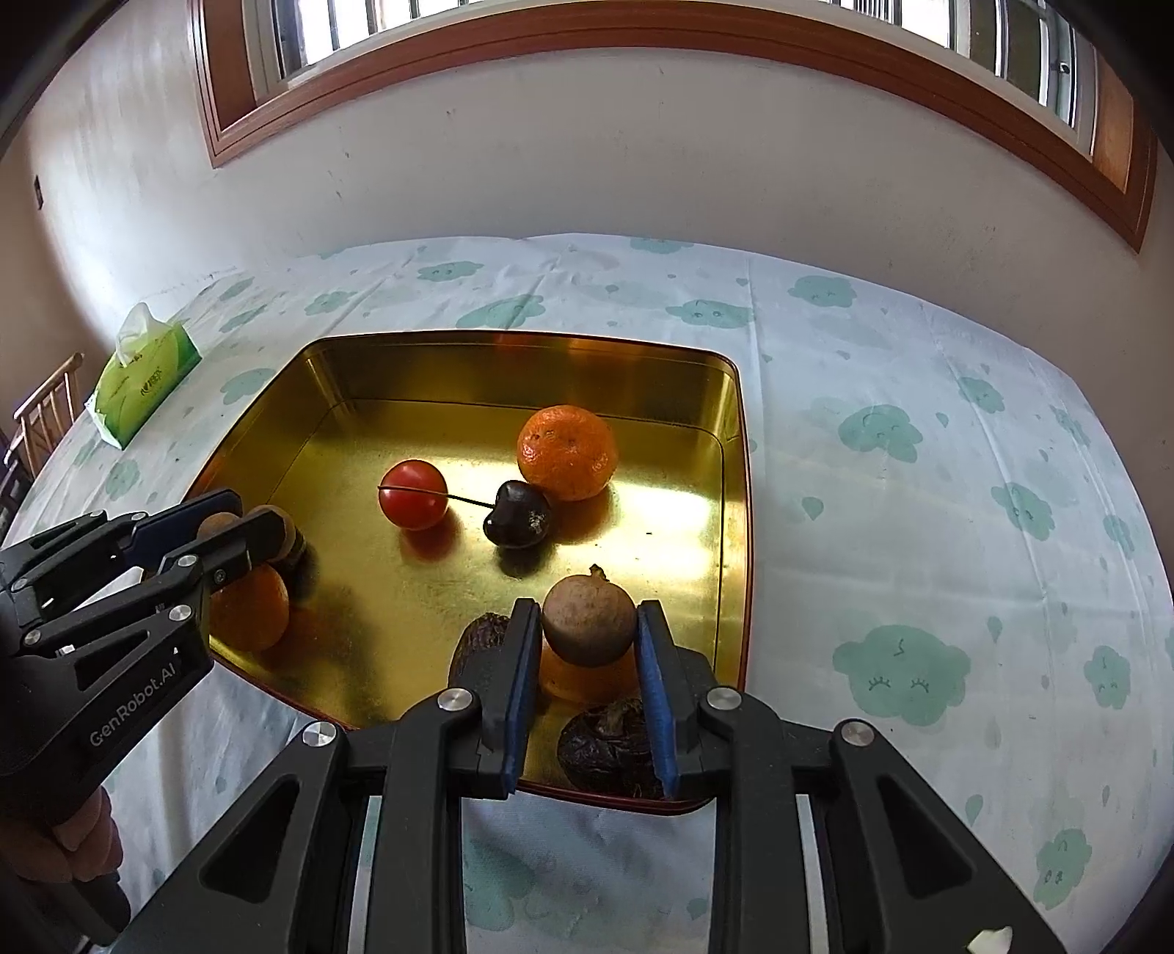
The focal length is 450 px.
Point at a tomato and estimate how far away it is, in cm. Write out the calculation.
Pixel: (409, 508)
Opposite edges: (413, 459), (413, 530)
Size in the image = 530 - 459 = 71 px
True size: about 3.0 cm
Depth = focal length * true size / size in the image = 450 * 3.0 / 71 = 19.0 cm
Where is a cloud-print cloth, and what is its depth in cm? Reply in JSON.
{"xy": [960, 581], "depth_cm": 16.2}
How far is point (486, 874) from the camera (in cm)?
10.8
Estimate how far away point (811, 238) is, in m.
0.418
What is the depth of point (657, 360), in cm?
19.7
